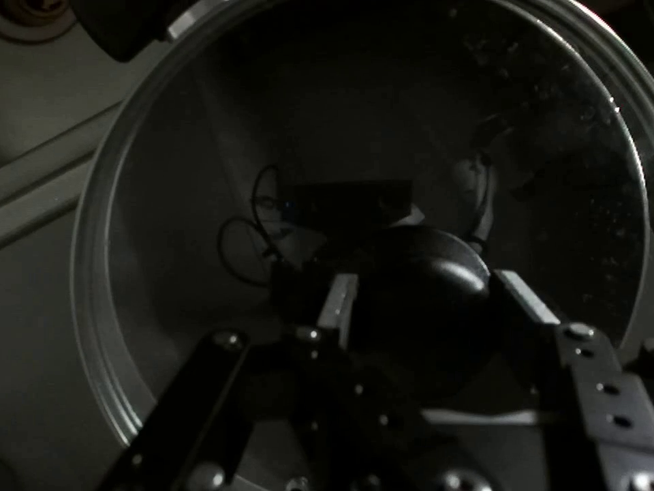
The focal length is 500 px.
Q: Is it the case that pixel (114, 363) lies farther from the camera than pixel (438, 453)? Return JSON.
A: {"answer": true}
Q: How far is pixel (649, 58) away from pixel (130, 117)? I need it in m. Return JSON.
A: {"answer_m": 0.71}
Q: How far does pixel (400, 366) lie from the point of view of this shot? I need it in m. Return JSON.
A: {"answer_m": 0.16}
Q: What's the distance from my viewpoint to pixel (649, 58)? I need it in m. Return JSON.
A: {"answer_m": 0.66}
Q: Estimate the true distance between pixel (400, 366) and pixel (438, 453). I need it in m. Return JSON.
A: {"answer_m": 0.08}
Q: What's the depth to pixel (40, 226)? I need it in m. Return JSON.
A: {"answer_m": 0.33}
